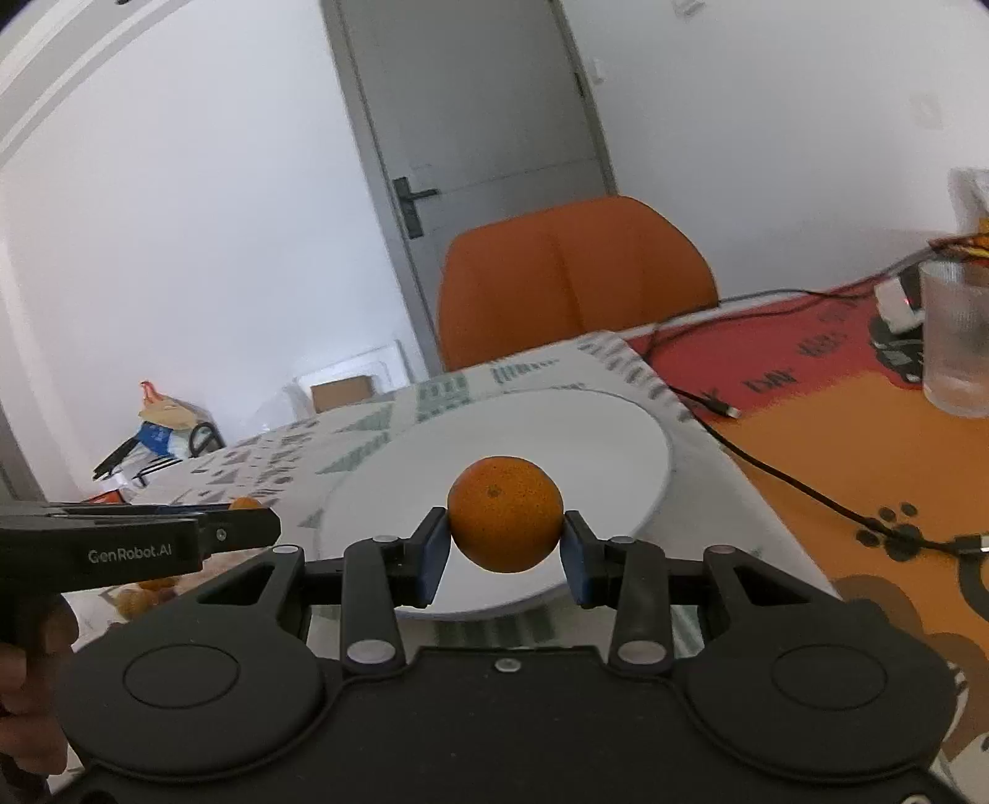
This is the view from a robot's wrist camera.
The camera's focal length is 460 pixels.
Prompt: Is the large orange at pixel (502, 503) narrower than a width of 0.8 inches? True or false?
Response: False.

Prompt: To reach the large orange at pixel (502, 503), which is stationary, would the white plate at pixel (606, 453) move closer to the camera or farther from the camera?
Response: Closer.

